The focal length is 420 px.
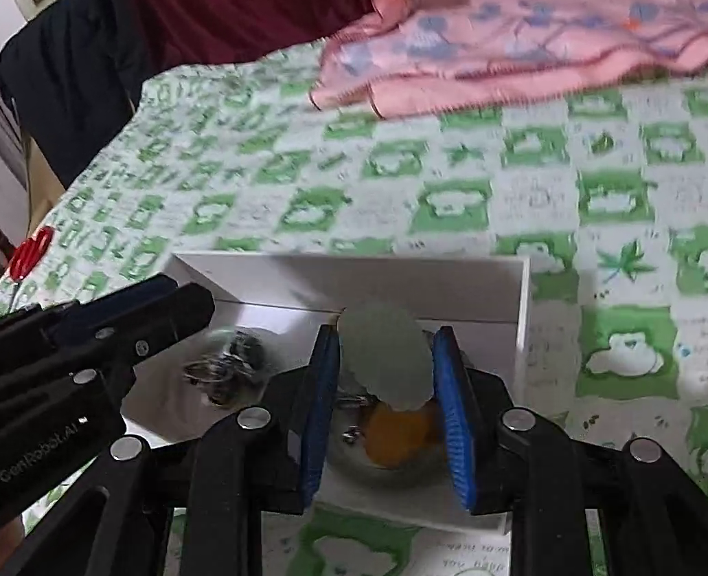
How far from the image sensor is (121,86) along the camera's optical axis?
745 millimetres

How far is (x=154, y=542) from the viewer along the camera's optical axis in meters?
0.060

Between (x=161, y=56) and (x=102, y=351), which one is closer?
(x=102, y=351)

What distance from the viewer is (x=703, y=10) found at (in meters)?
0.254

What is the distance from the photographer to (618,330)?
15.2 cm

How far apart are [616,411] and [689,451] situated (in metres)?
0.036

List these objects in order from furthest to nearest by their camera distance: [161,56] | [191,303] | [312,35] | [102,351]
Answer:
[161,56]
[312,35]
[191,303]
[102,351]

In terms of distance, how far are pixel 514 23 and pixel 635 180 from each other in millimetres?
220

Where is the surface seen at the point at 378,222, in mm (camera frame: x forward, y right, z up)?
(245, 14, 38)

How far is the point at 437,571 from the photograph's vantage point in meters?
0.124

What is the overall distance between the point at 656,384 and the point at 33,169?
1230 millimetres

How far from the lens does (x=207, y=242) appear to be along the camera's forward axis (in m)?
0.289

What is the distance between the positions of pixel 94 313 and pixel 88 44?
0.878 m

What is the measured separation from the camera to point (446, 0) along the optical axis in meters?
0.441

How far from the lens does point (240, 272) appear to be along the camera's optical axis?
0.209 metres

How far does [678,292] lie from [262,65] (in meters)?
0.513

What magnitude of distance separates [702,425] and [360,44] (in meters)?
0.436

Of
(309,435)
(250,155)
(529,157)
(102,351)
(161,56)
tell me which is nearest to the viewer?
(309,435)

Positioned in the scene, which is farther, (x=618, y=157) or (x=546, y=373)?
(x=618, y=157)

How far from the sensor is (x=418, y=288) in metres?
0.171

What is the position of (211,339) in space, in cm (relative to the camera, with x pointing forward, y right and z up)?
(21.7, -7.6, -2.9)

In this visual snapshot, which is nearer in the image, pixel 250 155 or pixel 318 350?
pixel 318 350

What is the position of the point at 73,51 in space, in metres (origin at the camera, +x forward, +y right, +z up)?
(0.664, -0.632, 0.484)
